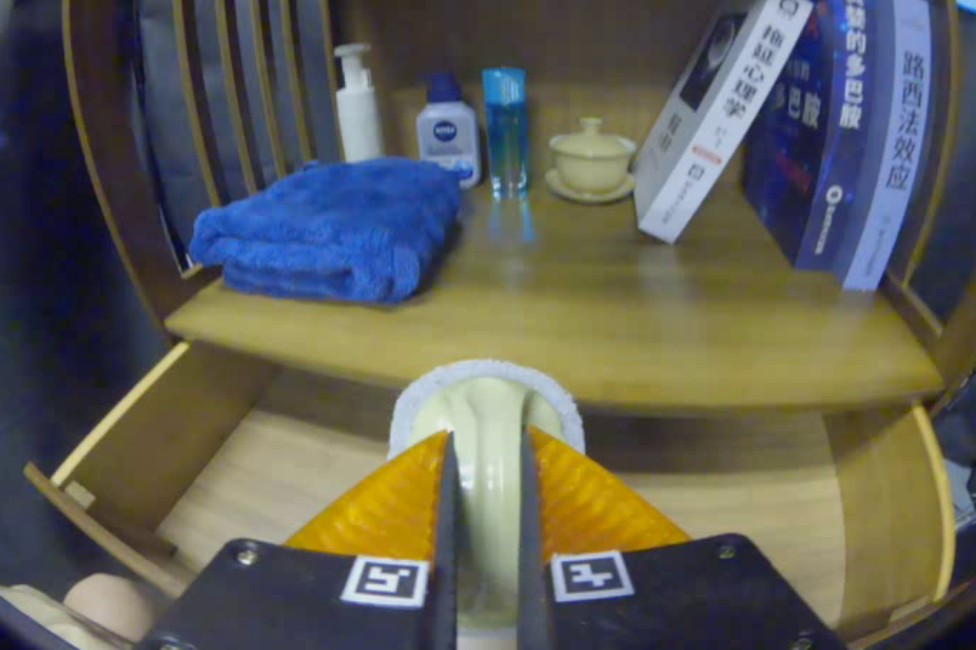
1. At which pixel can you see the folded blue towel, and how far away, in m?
[335, 228], 0.28 m
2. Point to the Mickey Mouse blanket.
The camera can't see the Mickey Mouse blanket from here.
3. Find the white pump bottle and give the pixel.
[357, 105]
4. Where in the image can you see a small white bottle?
[448, 131]
